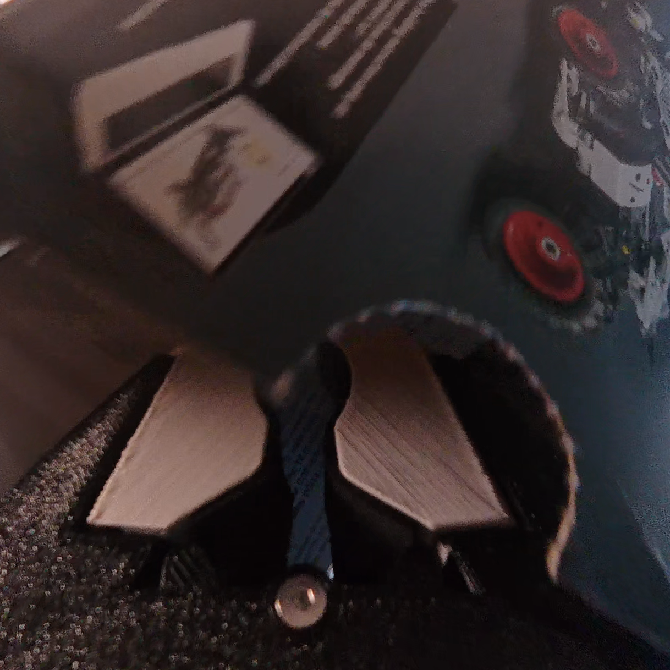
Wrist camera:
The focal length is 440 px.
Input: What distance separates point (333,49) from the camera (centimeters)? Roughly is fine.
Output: approximately 8 cm
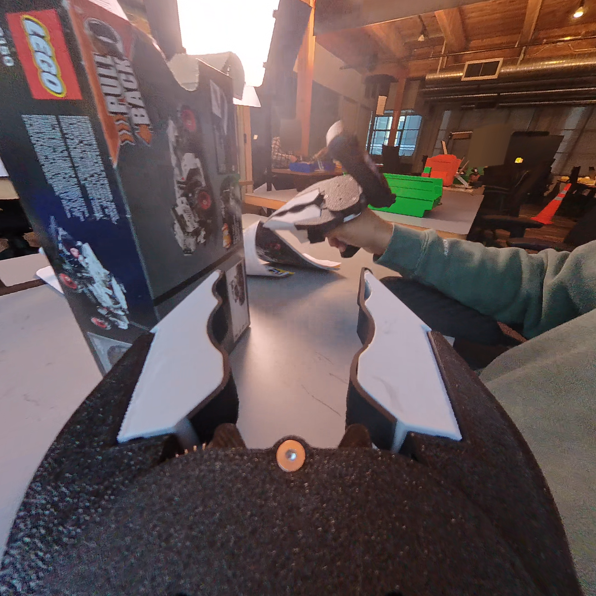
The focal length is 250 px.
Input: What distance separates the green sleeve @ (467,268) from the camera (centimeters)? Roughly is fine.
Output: approximately 36 cm
